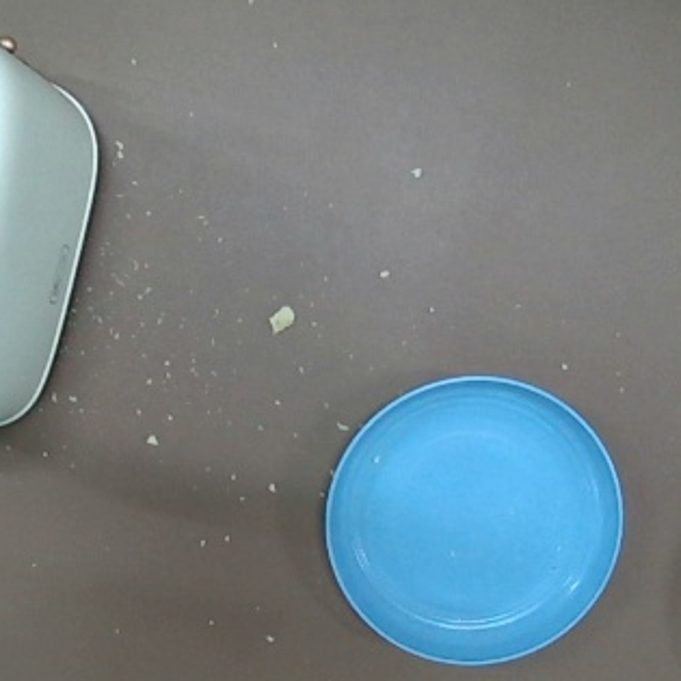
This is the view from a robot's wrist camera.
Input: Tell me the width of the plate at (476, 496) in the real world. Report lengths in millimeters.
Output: 197 mm
